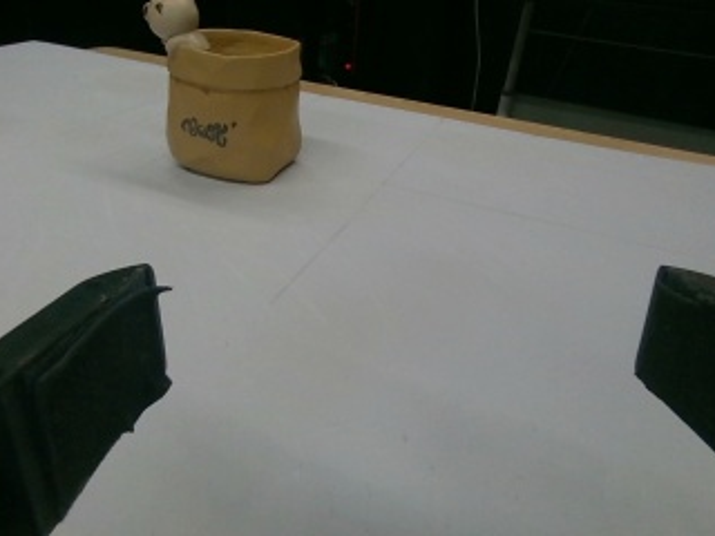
Query: Can you see whether the pot @ [231, 106] or point [184, 423] is farther from the camera?
Result: the pot @ [231, 106]
Query: How much is the distance from point [135, 164] to point [184, 423] in centimetres?
Result: around 21.7 centimetres
Query: Give the depth of point [135, 164] relative to the camera. In centimetres, please.
Result: around 31.9 centimetres
